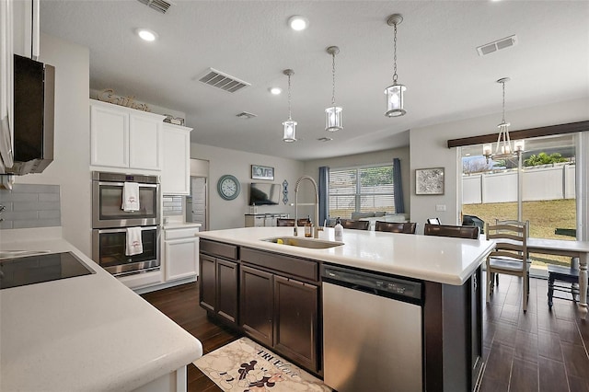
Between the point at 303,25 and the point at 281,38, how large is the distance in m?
0.26

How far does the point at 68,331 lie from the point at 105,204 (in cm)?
278

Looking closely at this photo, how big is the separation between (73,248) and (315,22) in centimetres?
250

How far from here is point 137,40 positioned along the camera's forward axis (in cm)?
240

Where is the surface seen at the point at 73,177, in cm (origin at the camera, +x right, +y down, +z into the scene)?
(-216, -18, 259)

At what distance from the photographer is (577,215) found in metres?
3.95

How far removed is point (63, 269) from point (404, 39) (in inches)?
116

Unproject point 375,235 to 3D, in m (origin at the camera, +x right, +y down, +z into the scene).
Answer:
(0.76, 0.37, 2.52)

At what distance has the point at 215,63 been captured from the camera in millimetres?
2818

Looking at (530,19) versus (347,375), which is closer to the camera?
(347,375)

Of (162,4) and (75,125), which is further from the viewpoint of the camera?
(75,125)

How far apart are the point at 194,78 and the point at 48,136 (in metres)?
2.63

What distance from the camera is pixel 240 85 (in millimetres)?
3297

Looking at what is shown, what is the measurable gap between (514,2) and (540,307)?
314cm

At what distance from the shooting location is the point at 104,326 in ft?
2.33

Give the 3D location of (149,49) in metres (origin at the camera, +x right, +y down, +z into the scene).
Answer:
(-1.38, -1.40, 2.53)

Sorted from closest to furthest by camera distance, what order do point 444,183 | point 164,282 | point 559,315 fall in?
point 559,315 → point 164,282 → point 444,183

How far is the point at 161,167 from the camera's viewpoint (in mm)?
3506

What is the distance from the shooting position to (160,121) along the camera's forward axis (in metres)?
3.52

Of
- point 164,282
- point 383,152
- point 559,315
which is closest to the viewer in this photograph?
point 559,315

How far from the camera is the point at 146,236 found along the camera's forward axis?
132 inches

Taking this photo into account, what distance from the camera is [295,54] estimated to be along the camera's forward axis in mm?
2637

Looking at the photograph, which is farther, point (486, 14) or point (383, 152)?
point (383, 152)
